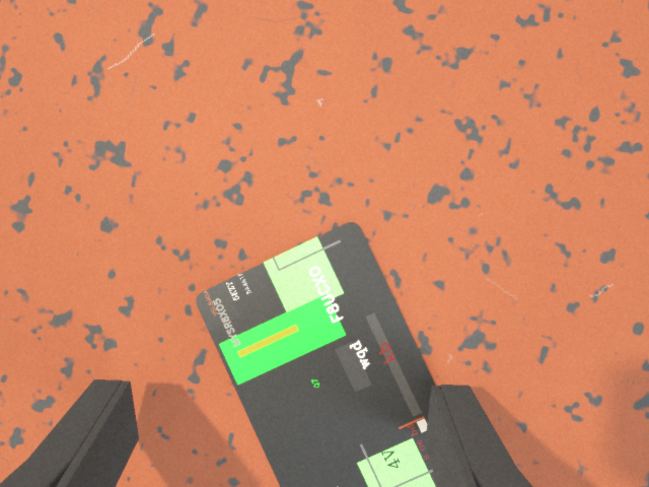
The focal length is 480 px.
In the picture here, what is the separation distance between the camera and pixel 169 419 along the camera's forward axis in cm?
14.3

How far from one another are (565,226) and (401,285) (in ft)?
0.163

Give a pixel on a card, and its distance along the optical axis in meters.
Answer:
(326,365), 0.140 meters

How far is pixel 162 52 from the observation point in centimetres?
14.4

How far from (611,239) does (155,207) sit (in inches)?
5.25

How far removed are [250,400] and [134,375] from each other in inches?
1.43

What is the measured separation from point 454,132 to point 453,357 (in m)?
0.065

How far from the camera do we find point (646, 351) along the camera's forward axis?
0.138 metres

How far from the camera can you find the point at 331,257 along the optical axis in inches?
5.53

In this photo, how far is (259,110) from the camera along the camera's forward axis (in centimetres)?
14.2

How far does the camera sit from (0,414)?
0.145 meters

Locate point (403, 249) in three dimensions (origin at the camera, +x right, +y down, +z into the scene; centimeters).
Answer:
(2.3, 0.2, 14.0)

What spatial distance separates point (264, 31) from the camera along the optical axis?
143 mm

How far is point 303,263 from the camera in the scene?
0.462ft

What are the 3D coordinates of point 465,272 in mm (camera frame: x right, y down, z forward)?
(41, 8, 140)
